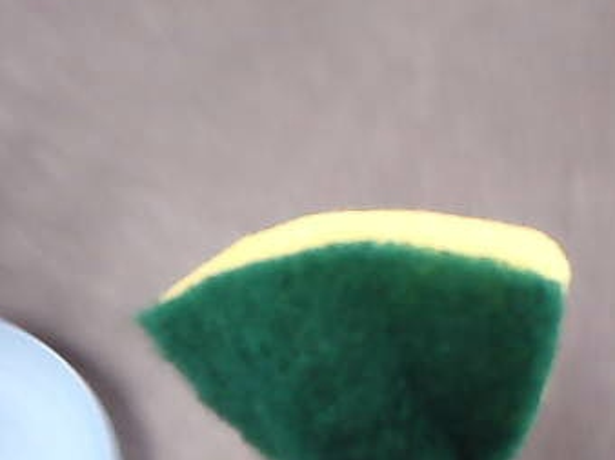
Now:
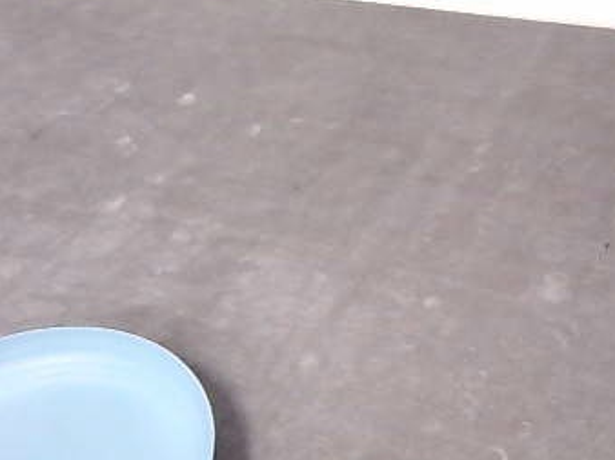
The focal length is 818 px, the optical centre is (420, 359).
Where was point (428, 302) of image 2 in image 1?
hidden
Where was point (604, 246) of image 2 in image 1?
[564, 226]
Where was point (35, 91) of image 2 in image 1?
out of view
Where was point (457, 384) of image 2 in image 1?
hidden
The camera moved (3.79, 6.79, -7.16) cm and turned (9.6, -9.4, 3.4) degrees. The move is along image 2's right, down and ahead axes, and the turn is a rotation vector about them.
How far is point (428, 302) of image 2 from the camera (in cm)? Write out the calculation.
In image 1: hidden, so can't triangulate
Depth by eye ≈ 50.4 cm
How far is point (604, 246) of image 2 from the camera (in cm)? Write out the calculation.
In image 1: (564, 226)
Lens distortion: small
Without the rotation = (564, 226) rotated by (-9.6, 9.4, -3.4) degrees = (700, 349)
Shift in y = 349 − 246 = 103 px
Pixels from centre = 349 − 359 = -10 px
Depth = (focal length × move down − pixels from centre × move ahead) ÷ shift = (818 × 6.79 − (-10) × (-7.16)) ÷ 103 = (5554.22 − 71.6) ÷ 103 = 5482.62 ÷ 103 = 53.2 cm
